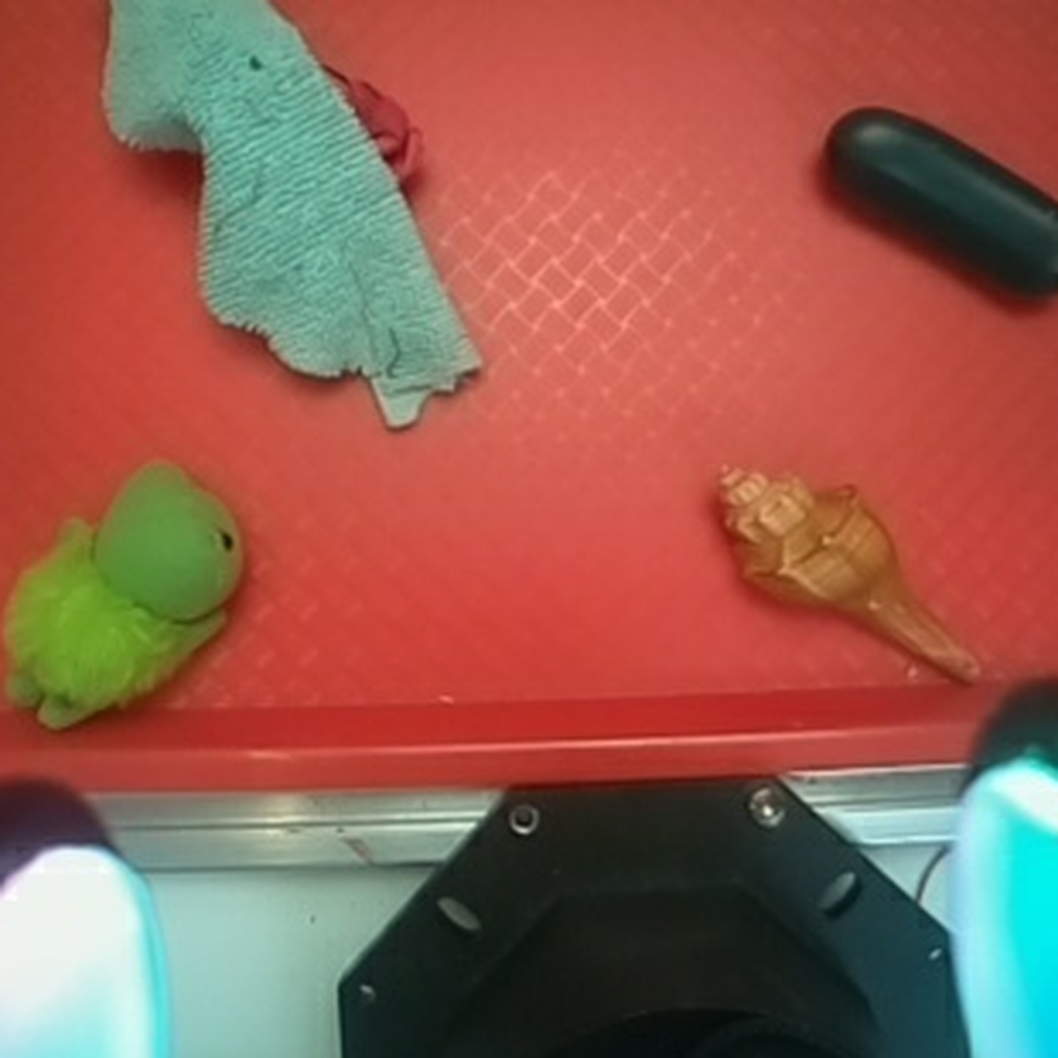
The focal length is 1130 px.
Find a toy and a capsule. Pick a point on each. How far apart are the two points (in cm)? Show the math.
Toy: pixel (121, 595), depth ~ 26.5 cm
Capsule: pixel (957, 203), depth ~ 28.2 cm
Difference across the image ~ 22.6 cm
Depth difference = 28.2 - 26.5 = 1.7 cm
Straight-line distance = sqrt(difference across the image**2 + depth difference**2) = sqrt(22.6**2 + 1.7**2) = 22.7 cm
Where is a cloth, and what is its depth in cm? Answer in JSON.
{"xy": [257, 203], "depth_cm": 25.6}
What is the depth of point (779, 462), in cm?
29.6
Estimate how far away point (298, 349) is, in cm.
27.6
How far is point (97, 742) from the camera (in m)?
0.279
